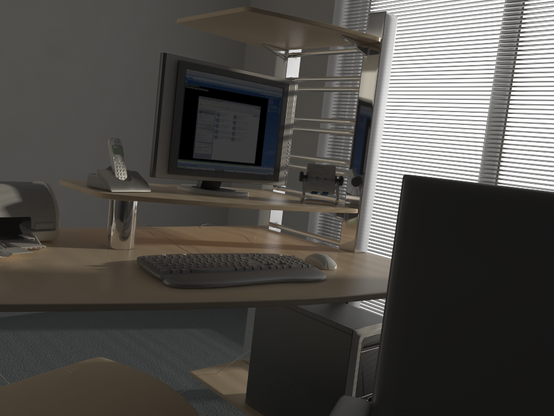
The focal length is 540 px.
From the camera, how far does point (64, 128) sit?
3031 millimetres

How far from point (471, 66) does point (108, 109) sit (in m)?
2.01

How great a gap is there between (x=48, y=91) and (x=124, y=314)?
1.32m

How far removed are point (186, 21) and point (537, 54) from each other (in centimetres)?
155

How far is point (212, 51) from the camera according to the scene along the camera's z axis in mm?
3583

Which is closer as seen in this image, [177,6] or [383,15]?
[383,15]

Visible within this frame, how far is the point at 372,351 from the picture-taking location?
1.65 m

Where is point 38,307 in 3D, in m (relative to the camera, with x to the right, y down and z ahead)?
(-0.44, 0.18, 1.01)

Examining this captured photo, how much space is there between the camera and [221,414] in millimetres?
2159

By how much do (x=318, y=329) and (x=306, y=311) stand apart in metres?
0.07

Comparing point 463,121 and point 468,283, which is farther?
point 463,121

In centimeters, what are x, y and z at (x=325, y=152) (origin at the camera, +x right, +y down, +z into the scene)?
(30, -33, 329)

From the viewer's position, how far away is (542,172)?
2.44 m

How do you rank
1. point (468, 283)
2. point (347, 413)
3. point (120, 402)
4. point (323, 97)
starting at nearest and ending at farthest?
1. point (347, 413)
2. point (468, 283)
3. point (120, 402)
4. point (323, 97)

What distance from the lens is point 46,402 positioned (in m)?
1.55

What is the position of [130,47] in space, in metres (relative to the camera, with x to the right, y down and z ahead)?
(-0.86, -0.94, 3.21)

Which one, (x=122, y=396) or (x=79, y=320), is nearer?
(x=122, y=396)

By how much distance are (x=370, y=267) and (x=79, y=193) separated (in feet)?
6.75

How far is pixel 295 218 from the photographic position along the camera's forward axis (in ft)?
11.1

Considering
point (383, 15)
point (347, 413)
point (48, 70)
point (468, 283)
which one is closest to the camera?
point (347, 413)

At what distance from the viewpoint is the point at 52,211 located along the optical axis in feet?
4.96

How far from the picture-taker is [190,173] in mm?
1718

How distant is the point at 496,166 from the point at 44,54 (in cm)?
239
